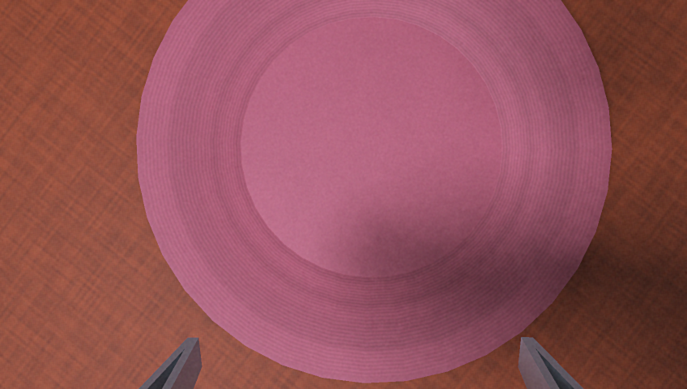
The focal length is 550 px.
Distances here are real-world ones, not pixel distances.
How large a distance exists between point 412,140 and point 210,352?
0.162 meters

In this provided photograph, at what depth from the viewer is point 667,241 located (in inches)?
11.72

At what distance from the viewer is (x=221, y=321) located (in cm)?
28.5

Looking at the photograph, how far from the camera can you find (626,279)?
0.298 meters

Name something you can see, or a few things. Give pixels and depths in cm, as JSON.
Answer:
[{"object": "plate", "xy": [373, 174], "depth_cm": 29.9}]

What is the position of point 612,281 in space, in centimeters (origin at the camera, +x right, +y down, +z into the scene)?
(14.6, 4.7, 29.8)

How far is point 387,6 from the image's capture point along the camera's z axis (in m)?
0.300

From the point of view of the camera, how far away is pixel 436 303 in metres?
0.290

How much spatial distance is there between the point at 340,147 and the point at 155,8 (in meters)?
0.132

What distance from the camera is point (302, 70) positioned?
0.992ft

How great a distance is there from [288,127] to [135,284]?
0.122 meters

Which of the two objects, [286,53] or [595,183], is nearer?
[595,183]

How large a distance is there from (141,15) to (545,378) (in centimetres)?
28.0

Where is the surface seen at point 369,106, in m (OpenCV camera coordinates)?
(0.014, -0.048, 0.301)

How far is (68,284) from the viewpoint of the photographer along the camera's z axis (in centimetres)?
30.6

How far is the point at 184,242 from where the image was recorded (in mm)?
289
